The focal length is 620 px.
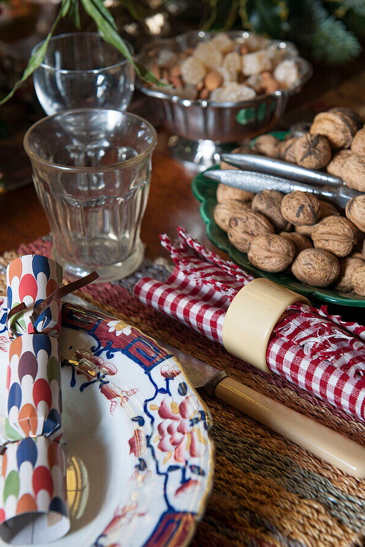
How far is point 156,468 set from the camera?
359mm

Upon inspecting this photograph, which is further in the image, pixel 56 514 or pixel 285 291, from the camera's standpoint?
pixel 285 291

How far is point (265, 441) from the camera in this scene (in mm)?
437

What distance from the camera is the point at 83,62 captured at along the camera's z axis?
0.79m

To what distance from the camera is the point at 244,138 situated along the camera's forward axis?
0.79 m

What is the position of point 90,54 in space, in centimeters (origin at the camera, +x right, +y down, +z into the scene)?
(-12, -28, 79)

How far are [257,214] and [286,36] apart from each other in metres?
0.63

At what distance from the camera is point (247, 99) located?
737 millimetres

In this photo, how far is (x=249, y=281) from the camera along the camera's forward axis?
509 mm

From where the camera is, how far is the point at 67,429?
0.41 metres

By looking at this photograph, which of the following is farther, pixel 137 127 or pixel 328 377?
pixel 137 127

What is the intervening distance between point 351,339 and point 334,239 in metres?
0.11

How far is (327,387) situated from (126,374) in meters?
0.14

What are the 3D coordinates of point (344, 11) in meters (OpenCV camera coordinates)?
(0.29, -0.46, 1.09)

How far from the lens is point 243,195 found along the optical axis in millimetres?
613

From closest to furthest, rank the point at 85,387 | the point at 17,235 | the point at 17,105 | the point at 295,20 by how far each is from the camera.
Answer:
the point at 85,387, the point at 17,235, the point at 17,105, the point at 295,20

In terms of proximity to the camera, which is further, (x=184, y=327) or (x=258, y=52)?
(x=258, y=52)

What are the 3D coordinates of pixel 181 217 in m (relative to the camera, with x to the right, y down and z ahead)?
(0.00, -0.07, 0.71)

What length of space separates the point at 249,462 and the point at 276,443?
0.08 ft

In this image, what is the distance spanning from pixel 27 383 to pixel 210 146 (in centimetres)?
50

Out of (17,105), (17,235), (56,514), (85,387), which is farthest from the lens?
(17,105)

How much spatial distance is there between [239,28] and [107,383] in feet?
2.65

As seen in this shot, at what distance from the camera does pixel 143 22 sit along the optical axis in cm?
92
